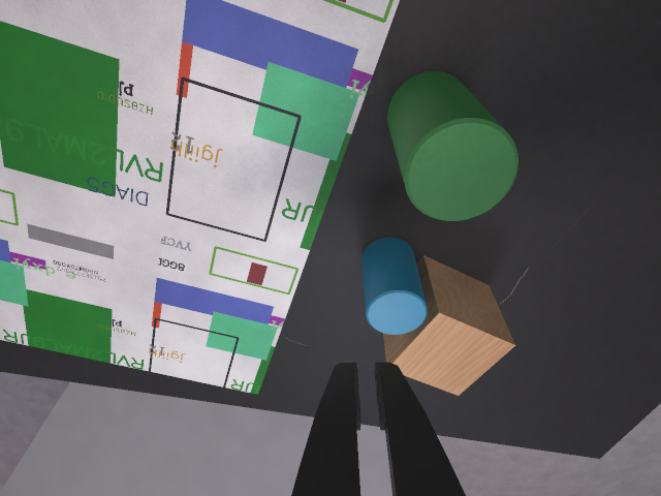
Which lies at a shorter distance from the camera: the cylinder at (449,148) or the spot at (608,223)? -> The cylinder at (449,148)
Which lies at a shorter distance from the camera: the spot at (422,140) or the spot at (476,244)? -> The spot at (422,140)
Which lies at a shorter distance from the camera: the spot at (407,374) or the spot at (118,488)? -> The spot at (407,374)
Which lies at a shorter distance from the camera: the block at (451,332) or the spot at (415,94)? -> The spot at (415,94)
Please tell me the depth of the spot at (459,467) as seen from the camera. Give it in centimeters. -> 204.4 centimetres
how far between the block at (451,332) and the cylinder at (449,148)
Give it in centimeters. -> 11.5 centimetres
